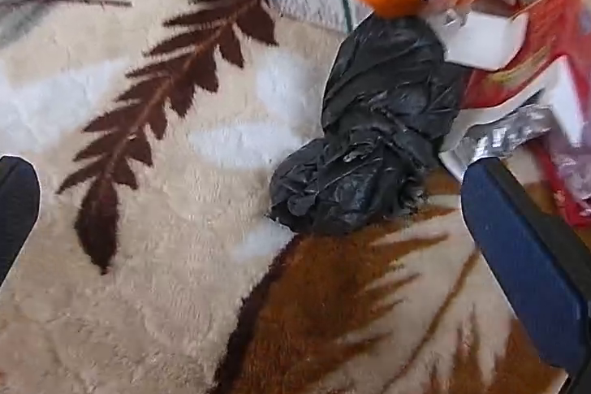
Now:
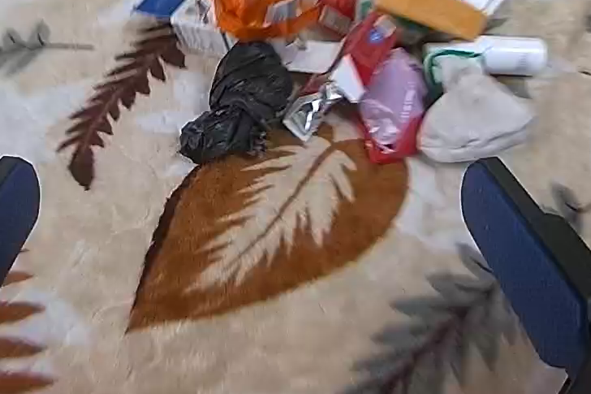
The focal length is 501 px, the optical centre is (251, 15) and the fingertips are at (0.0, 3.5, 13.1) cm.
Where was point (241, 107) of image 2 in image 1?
[385, 144]
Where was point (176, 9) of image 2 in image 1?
out of view
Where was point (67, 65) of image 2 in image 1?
[88, 33]
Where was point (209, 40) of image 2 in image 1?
[317, 2]
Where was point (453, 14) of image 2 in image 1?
out of view
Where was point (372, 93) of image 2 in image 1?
[590, 120]
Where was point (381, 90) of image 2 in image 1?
out of view
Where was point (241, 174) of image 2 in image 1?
[371, 253]
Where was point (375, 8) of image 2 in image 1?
out of view
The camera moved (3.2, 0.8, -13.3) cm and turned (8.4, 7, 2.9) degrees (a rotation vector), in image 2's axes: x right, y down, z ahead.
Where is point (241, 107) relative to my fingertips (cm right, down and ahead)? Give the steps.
Match in image 1: (385, 144)
Lens distortion: small
Without the rotation = (385, 144) rotated by (-8.4, -7, -2.9) degrees = (334, 216)
Disparity in y = 216 - 107 = 109 px
Pixels from centre = 216 - 15 = 201 px
Depth = (focal length * move down - pixels from centre * move ahead) / disparity = (501 * 0.8 - 201 * (-13.3)) / 109 = (400.8 - (-2673.3)) / 109 = 3074.1 / 109 = 28.2 cm
Right of the camera = (x - centre x) * depth / focal length = (241 - 251) * 28.2 / 501 = -0.6 cm
Down from the camera = (y - centre y) * depth / focal length = (107 - 15) * 28.2 / 501 = 5.2 cm
Offset = (right, down, depth) - fingertips = (-0.6, 5.2, 28.2) - (0.0, 3.5, 13.1) = (-0.6, 1.7, 15.1) cm
Is that point where the fingertips would close? no
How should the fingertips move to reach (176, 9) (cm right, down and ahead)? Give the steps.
Match in image 1: out of view, so can't triangulate
Estimated depth ≈ 35.4 cm
Right of the camera = (x - centre x) * depth / focal length = (176 - 251) * 35.4 / 501 = -5.3 cm
Down from the camera = (y - centre y) * depth / focal length = (9 - 15) * 35.4 / 501 = -0.4 cm
Offset = (right, down, depth) - fingertips = (-5.3, -0.4, 35.4) - (0.0, 3.5, 13.1) = (-5.3, -3.9, 22.3) cm
Is that point where the fingertips would close? no
